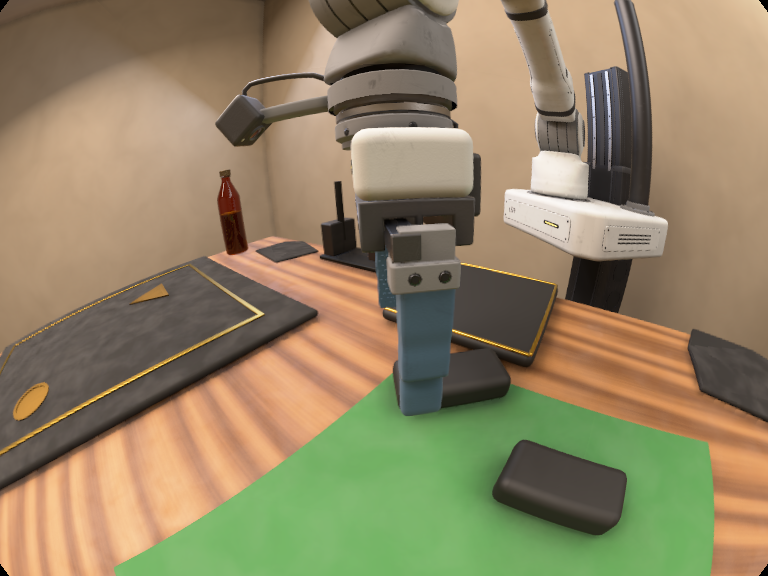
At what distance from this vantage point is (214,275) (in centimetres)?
54.3

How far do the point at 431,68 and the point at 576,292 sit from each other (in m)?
0.848

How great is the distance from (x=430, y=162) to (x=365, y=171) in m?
0.024

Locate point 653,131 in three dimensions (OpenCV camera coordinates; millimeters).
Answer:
(951, -552, 569)

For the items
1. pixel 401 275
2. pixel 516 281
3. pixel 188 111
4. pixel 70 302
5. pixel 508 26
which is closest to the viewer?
pixel 401 275

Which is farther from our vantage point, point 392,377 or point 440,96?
point 392,377

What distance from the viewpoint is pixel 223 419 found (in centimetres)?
21.8

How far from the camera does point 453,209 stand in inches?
4.16

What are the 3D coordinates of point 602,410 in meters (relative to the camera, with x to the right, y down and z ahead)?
(0.205, 0.115, 0.195)

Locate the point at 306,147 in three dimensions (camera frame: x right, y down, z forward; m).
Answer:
(-0.516, -0.935, 1.692)

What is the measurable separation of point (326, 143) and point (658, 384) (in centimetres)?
181.7

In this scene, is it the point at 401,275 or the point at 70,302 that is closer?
the point at 401,275

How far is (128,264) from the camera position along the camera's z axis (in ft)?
4.470

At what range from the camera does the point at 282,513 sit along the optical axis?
137 millimetres

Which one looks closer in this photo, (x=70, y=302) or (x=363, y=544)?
(x=363, y=544)

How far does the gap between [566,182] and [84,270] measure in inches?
94.32

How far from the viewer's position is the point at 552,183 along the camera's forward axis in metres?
0.519

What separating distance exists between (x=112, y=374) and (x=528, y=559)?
0.458m

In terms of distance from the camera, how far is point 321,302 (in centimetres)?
43.4

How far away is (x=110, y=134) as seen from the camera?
101.3 centimetres

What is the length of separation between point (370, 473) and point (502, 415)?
11.8 cm

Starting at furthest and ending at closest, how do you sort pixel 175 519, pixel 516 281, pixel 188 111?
pixel 188 111 → pixel 516 281 → pixel 175 519

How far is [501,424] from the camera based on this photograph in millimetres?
200
